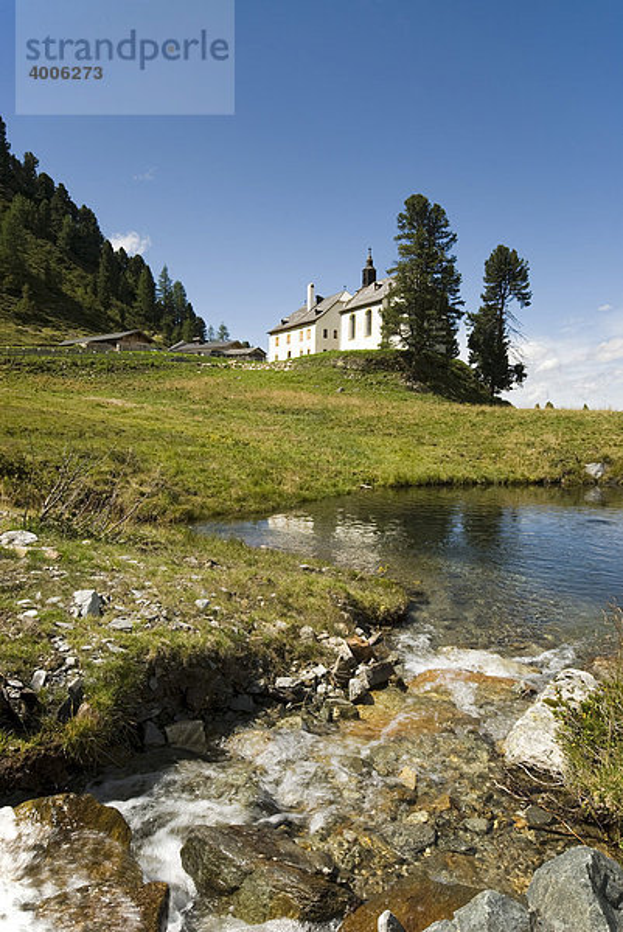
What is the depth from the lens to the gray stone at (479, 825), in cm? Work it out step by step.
Edges: (463, 824), (491, 827)
True span parallel to the image plane ≈ 32.4 cm
Span in the image = √((491 - 463)² + (827 - 824)²) = 28 px
Focal length ≈ 520 px
Distance = focal length · true span / span in the image = 520 · 32.4 / 28 = 601.7 cm
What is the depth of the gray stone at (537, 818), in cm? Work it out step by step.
Edges: (524, 817), (553, 817)
True span parallel to the image plane ≈ 33.9 cm
Span in the image = 553 - 524 = 29 px
Distance = focal length · true span / span in the image = 520 · 33.9 / 29 = 607.9 cm
